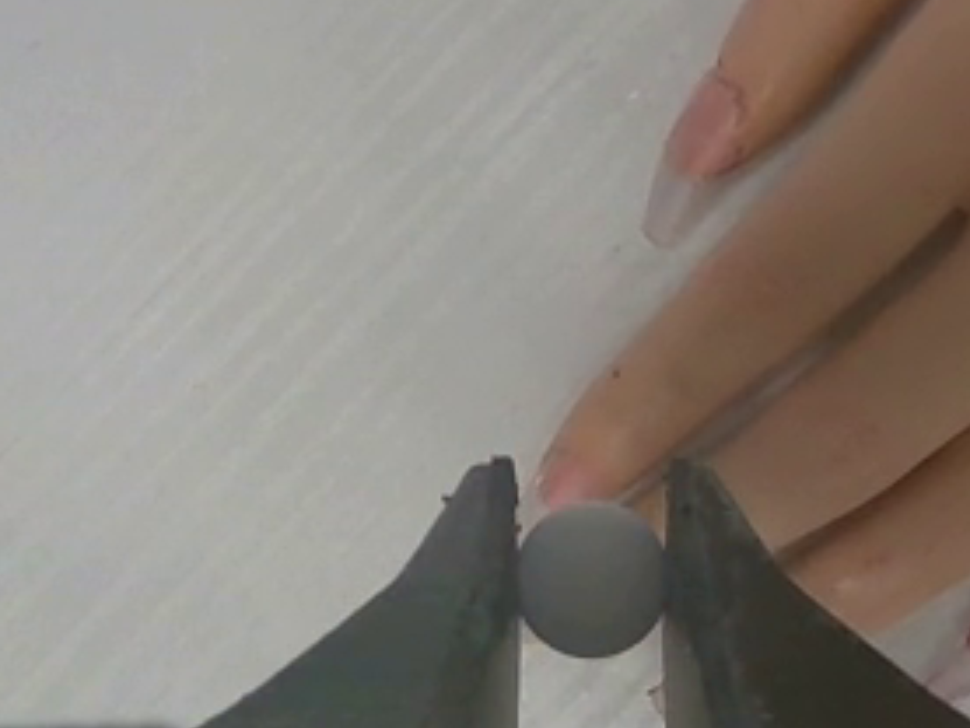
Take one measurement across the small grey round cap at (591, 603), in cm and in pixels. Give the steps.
Real size ~ 1.5 cm
Edges: (591, 505), (591, 659)
Size in the image = 659 - 505 = 154 px
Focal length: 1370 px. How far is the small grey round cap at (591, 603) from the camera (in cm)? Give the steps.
Depth = focal length * real size / size in the image = 1370 * 1.5 / 154 = 13.3 cm
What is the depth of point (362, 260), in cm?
20.2
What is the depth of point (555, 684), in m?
0.198
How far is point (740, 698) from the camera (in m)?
0.085
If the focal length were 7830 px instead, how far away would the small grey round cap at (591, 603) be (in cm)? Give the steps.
Depth = focal length * real size / size in the image = 7830 * 1.5 / 154 = 76.3 cm
